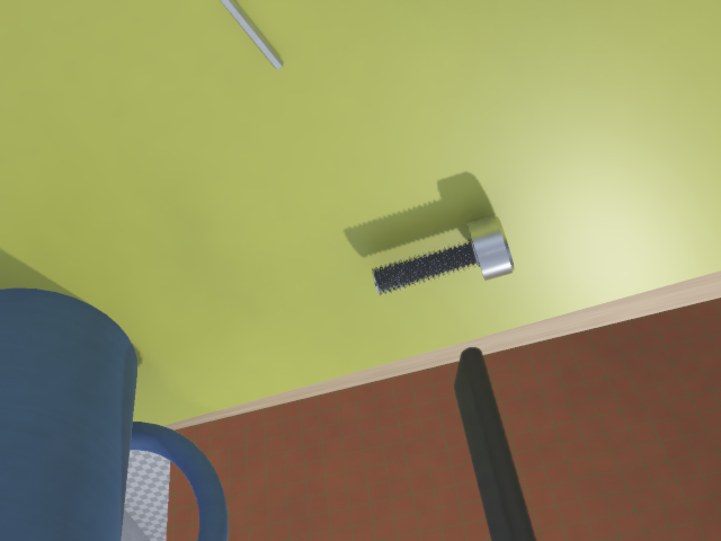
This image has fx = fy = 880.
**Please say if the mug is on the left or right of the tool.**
left

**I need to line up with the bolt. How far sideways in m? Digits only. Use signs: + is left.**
-0.081

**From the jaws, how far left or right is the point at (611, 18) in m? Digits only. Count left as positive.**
-0.108

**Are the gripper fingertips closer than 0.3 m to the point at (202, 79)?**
Yes.

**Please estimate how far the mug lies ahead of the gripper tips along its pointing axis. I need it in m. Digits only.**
0.065

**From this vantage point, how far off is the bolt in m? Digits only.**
0.267

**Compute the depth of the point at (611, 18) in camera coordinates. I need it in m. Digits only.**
0.235

